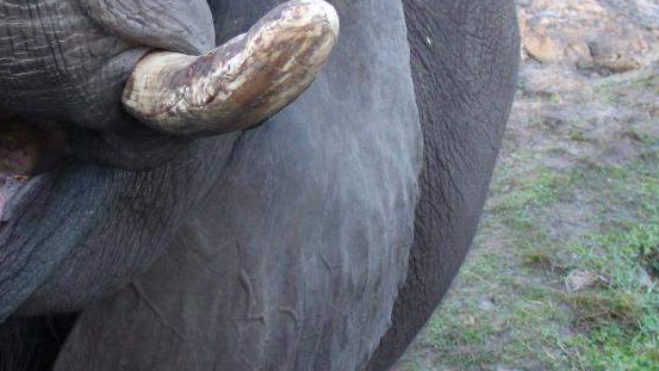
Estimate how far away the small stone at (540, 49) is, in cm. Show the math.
Edges: (521, 47), (563, 47)
True size ≈ 17.2 cm
Apparent size = 563 − 521 = 42 px
Focal length ≈ 1640 px
Depth = focal length × true size / apparent size = 1640 × 17.2 / 42 = 671.6 cm
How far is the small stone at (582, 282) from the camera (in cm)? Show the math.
Edges: (564, 281), (600, 281)
True size ≈ 11.0 cm
Apparent size = 600 − 564 = 36 px
Depth = focal length × true size / apparent size = 1640 × 11.0 / 36 = 501.1 cm
